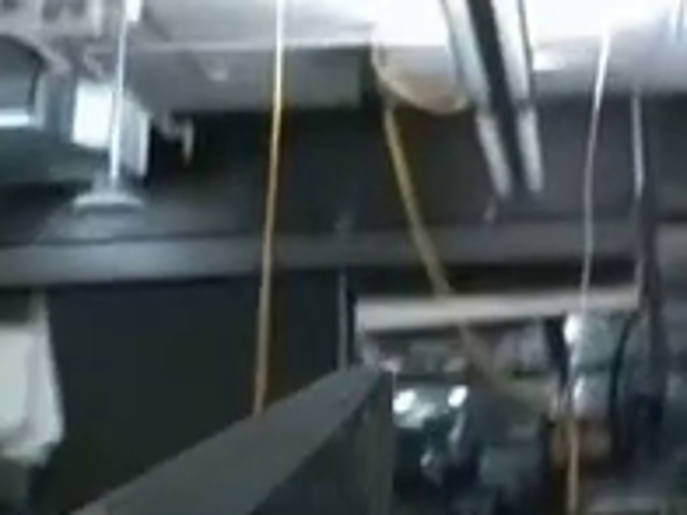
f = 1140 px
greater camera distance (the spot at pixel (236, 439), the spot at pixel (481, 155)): the spot at pixel (481, 155)
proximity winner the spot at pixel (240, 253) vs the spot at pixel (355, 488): the spot at pixel (355, 488)
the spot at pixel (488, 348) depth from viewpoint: 5.08 m
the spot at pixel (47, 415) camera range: 5.67 m
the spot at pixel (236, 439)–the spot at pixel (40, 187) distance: 5.94 m
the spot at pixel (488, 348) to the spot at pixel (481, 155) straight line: 0.93 m
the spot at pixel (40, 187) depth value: 5.86 m
